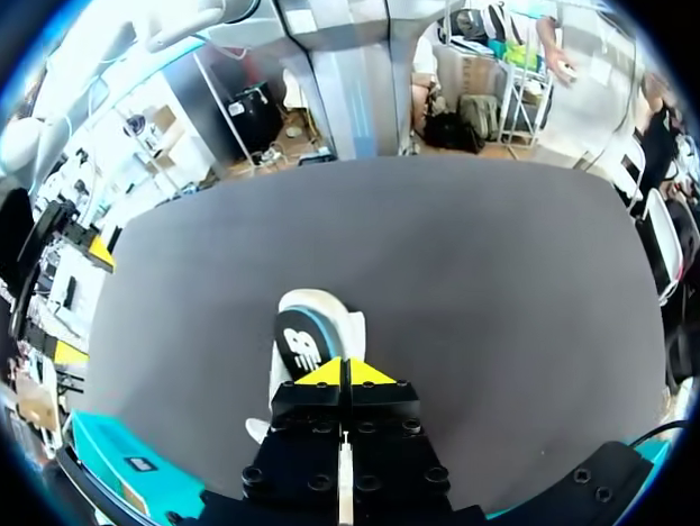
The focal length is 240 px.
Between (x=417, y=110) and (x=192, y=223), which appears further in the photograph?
(x=417, y=110)

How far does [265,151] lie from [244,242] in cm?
180.6

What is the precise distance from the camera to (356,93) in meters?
0.55

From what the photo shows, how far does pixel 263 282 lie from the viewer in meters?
0.36

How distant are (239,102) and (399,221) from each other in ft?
6.35

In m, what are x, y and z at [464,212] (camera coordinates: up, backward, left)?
(0.085, -0.363, -0.194)

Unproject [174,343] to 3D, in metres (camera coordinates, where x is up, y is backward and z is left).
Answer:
(-0.149, -0.338, 0.328)

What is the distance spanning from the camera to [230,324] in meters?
0.34

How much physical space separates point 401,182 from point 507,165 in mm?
255

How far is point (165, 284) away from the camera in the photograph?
408 mm

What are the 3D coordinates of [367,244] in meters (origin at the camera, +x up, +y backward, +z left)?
(0.029, -0.365, -0.028)

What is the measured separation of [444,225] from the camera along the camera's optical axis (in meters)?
0.36

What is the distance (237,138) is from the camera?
153.1 cm

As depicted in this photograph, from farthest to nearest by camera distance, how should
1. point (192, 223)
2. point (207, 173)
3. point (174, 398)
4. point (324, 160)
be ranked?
point (207, 173) > point (324, 160) > point (192, 223) > point (174, 398)

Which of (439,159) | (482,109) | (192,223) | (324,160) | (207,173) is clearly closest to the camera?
(439,159)

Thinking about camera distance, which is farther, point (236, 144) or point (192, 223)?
point (236, 144)

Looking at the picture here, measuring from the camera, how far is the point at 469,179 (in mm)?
398

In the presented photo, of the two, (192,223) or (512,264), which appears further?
(192,223)

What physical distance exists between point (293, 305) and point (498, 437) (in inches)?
12.03

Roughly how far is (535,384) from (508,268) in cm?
18.0

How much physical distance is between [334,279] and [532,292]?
1.000 feet

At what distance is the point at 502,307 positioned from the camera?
28.0cm

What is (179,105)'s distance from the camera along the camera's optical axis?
1108 millimetres
